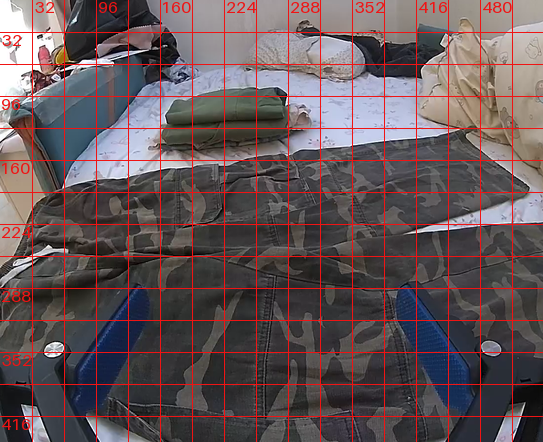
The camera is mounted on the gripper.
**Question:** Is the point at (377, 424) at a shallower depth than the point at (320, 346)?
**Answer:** Yes

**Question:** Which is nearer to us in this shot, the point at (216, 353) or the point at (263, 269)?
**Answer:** point at (216, 353)

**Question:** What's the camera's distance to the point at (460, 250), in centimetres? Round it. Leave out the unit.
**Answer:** 35

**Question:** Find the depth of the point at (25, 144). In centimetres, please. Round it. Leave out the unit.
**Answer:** 47

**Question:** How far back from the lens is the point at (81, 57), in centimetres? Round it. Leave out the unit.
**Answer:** 90

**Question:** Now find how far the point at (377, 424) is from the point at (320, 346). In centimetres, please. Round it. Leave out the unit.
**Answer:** 10

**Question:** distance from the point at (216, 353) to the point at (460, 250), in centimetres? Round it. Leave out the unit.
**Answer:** 33

